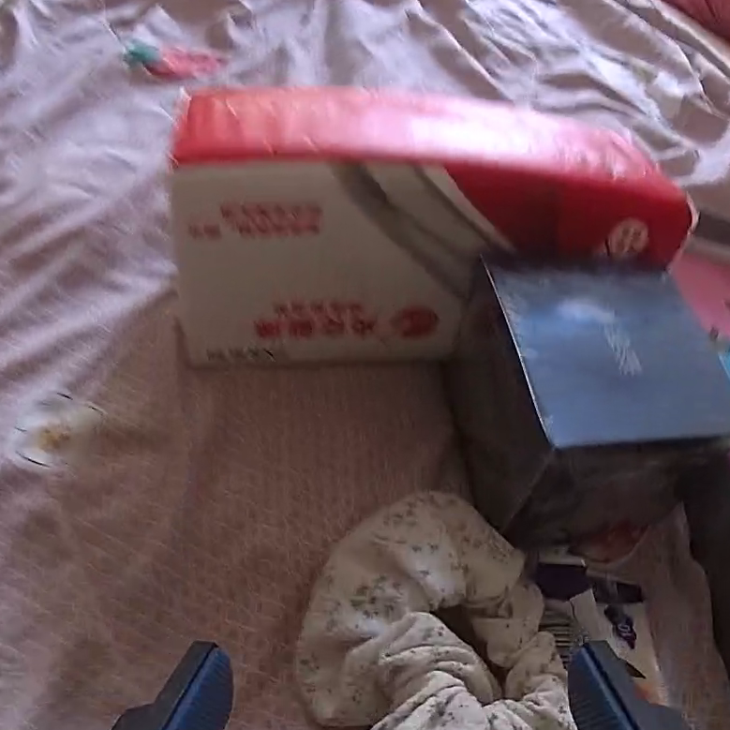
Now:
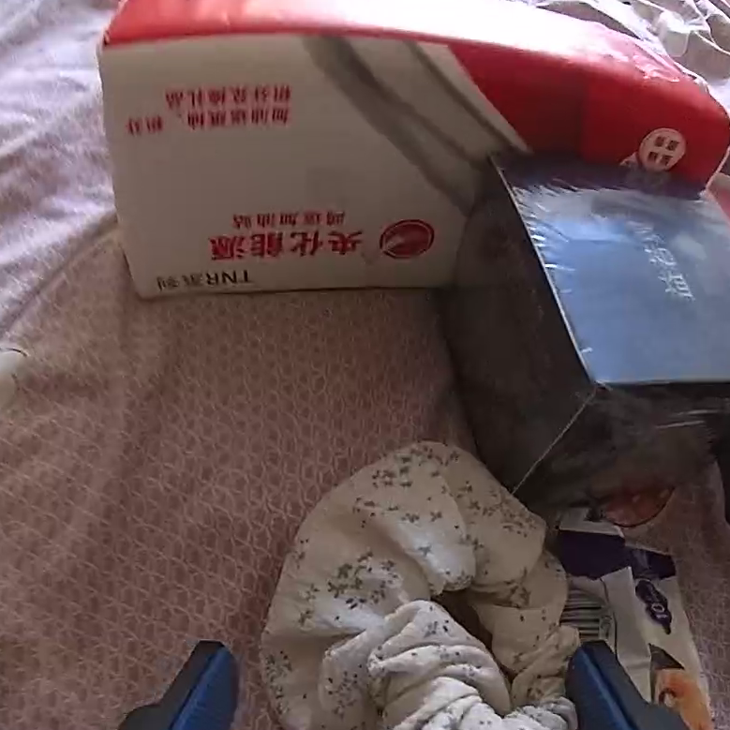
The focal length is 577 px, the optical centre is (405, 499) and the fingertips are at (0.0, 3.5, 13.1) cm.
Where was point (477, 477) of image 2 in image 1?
[469, 518]
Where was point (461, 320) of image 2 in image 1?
[461, 387]
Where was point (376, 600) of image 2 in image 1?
[387, 612]
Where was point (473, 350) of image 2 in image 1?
[471, 412]
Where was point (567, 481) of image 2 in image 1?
[546, 521]
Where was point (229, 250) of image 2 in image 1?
[270, 332]
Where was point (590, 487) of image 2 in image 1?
[568, 527]
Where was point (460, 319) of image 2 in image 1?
[460, 386]
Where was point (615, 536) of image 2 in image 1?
[578, 566]
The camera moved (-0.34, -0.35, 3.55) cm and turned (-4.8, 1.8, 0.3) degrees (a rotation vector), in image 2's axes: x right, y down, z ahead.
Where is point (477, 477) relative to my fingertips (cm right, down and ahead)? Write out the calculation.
Match in image 1: (469, 518)
Lens distortion: small
Without the rotation = (469, 518) rotated by (4.8, -1.8, -0.3) degrees = (451, 469)
Disparity in x = 451 - 477 = -26 px
Pixels from centre = 451 - 405 = 46 px
Depth = (focal length * move right - pixels from centre * move ahead) / disparity = (577 * (-0.34) - 46 * 3.55) / (-26) = (-196.18 - 163.3) / (-26) = -359.48 / (-26) = 13.8 cm
Right of the camera = (x - centre x) * depth / focal length = (477 - 405) * 13.8 / 577 = 1.7 cm
Down from the camera = (y - centre y) * depth / focal length = (477 - 499) * 13.8 / 577 = -0.5 cm
Offset = (right, down, depth) - fingertips = (1.7, -0.5, 13.8) - (0.0, 3.5, 13.1) = (1.7, -4.0, 0.7) cm
Between the fingers? no
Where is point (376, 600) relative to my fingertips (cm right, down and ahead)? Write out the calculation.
Match in image 1: (387, 612)
Lens distortion: small
Without the rotation = (387, 612) rotated by (4.8, -1.8, -0.3) degrees = (370, 563)
Disparity in y = 563 - 600 = -37 px
Pixels from centre = 563 - 499 = 64 px
Depth = (focal length * move down - pixels from centre * move ahead) / disparity = (577 * (-0.35) - 64 * 3.55) / (-37) = (-201.95 - 227.2) / (-37) = -429.15 / (-37) = 11.6 cm
Right of the camera = (x - centre x) * depth / focal length = (376 - 405) * 11.6 / 577 = -0.6 cm
Down from the camera = (y - centre y) * depth / focal length = (600 - 499) * 11.6 / 577 = 2.0 cm
Offset = (right, down, depth) - fingertips = (-0.6, 2.0, 11.6) - (0.0, 3.5, 13.1) = (-0.6, -1.5, -1.5) cm
Between the fingers? maybe
